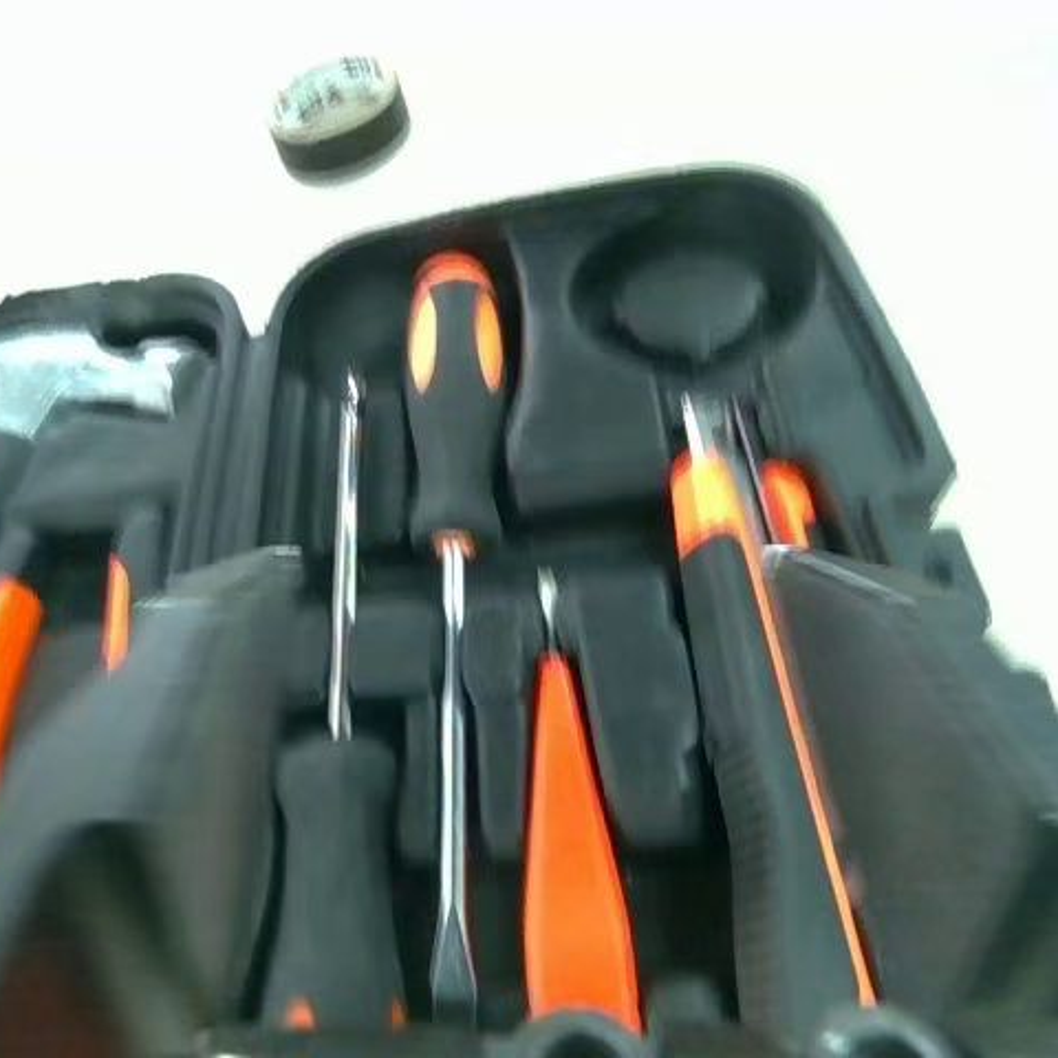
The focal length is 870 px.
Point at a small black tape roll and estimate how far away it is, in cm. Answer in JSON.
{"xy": [338, 115], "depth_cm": 29.7}
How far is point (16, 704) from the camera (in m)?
0.191
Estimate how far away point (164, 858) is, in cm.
7.0
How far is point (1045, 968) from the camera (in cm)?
6.4
